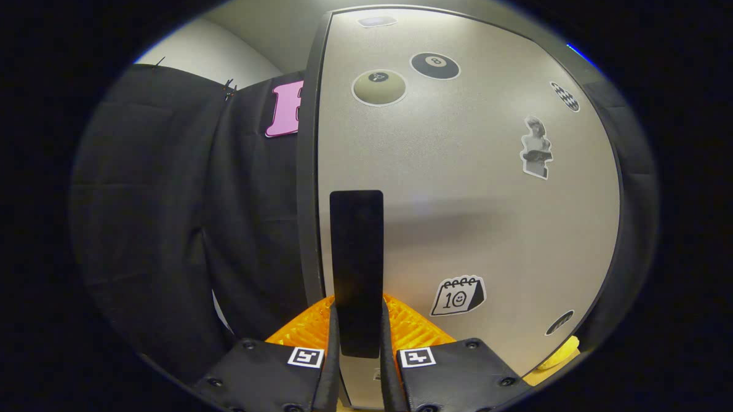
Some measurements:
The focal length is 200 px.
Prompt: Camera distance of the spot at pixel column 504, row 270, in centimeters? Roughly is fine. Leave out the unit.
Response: 12

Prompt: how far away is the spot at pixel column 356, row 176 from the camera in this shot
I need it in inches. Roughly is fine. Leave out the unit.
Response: 5

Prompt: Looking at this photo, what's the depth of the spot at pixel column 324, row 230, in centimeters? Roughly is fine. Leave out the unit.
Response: 15

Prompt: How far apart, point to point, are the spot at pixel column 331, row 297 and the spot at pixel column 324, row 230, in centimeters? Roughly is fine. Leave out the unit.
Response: 6

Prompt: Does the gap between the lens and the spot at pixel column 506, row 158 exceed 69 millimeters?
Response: Yes

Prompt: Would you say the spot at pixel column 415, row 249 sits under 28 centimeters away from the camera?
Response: Yes

